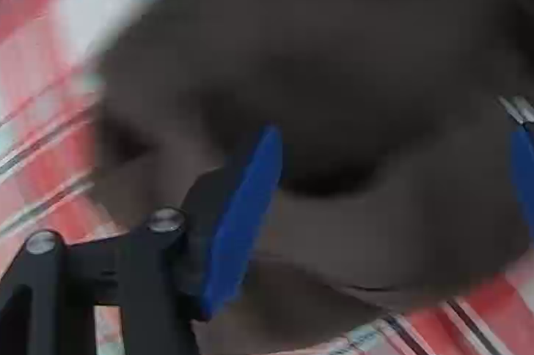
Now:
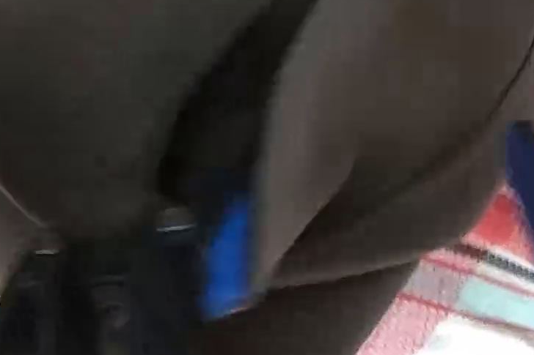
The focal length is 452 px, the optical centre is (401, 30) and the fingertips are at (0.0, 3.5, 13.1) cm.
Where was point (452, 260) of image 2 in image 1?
[403, 349]
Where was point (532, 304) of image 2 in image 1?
out of view
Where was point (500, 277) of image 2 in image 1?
out of view
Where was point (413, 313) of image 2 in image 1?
out of view
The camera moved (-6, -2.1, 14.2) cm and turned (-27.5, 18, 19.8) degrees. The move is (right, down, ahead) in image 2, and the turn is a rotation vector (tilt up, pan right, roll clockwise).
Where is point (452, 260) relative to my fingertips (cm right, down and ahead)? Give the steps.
Same point in image 1: (403, 349)
Lens distortion: too large to triangulate
Depth by eye ≈ 18.5 cm
Right of the camera ≈ 2.3 cm
Down from the camera ≈ 10.5 cm
Offset = (right, down, depth) - fingertips = (2.3, 10.5, 18.5) - (0.0, 3.5, 13.1) = (2.3, 7.0, 5.4) cm
Would the fingertips close on that exact spot? no
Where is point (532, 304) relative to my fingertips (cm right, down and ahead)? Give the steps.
Same point in image 1: out of view, so can't triangulate
Depth by eye ≈ 20.2 cm
Right of the camera ≈ 7.0 cm
Down from the camera ≈ 14.6 cm
Offset = (right, down, depth) - fingertips = (7.0, 14.6, 20.2) - (0.0, 3.5, 13.1) = (7.0, 11.1, 7.1) cm
Would the fingertips close on that exact spot? no
